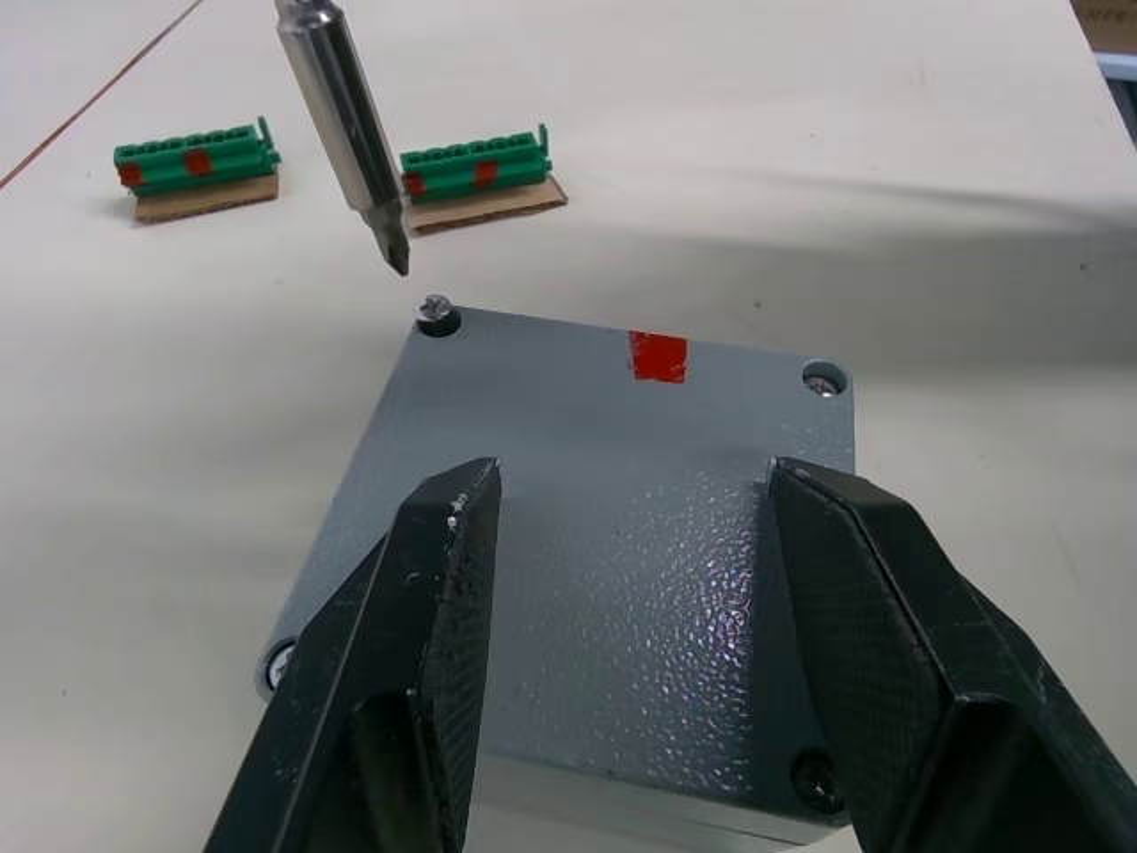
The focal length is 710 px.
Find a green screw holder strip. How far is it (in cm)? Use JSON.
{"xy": [219, 155], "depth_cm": 22.7}
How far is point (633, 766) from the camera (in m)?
0.085
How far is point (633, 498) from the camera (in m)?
0.108
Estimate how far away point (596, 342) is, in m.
0.124
